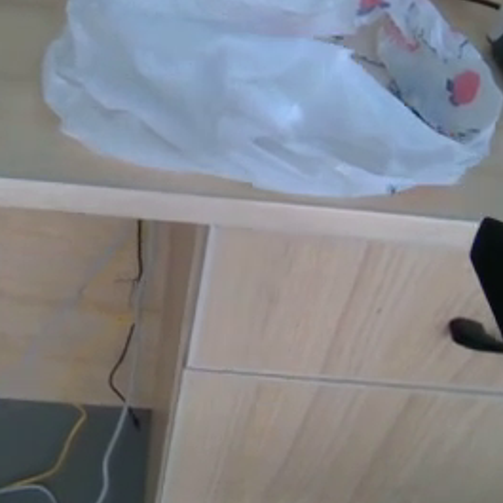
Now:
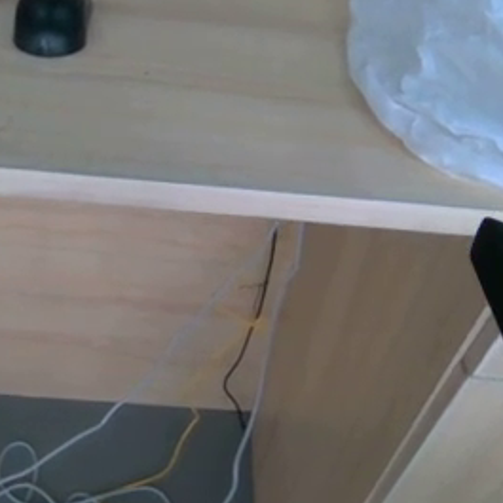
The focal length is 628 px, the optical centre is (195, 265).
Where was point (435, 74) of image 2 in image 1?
[89, 47]
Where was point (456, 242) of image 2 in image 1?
[188, 227]
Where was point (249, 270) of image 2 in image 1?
[118, 264]
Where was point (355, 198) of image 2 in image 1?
out of view
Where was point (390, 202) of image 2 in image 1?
[3, 177]
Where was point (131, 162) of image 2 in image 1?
out of view
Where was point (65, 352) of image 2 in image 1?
out of view
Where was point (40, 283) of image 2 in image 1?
out of view
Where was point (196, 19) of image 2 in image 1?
out of view
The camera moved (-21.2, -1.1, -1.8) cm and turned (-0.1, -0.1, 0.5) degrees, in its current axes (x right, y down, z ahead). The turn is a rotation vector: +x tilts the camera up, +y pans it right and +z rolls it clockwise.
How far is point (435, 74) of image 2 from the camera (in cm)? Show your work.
In image 1: (89, 47)
Lens distortion: small
Without the rotation = (89, 47) rotated by (0.1, 0.1, -0.5) degrees = (88, 47)
Disparity in x = 88 − 435 = -347 px
Pixels from centre = 88 − 195 = -107 px
Depth = (focal length × move right − pixels from centre × move ahead) / disparity = (628 × (-21.2) − (-107) × (-1.8)) / (-347) = (-13313.6 − 192.6) / (-347) = -13506.2 / (-347) = 38.9 cm
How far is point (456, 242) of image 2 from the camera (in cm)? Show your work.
In image 1: (188, 227)
Lens distortion: small
Without the rotation = (188, 227) rotated by (0.1, 0.1, -0.5) degrees = (189, 226)
Disparity in x = 189 − 456 = -267 px
Pixels from centre = 189 − 195 = -6 px
Depth = (focal length × move right − pixels from centre × move ahead) / disparity = (628 × (-21.2) − (-6) × (-1.8)) / (-267) = (-13313.6 − 10.8) / (-267) = -13324.4 / (-267) = 49.9 cm
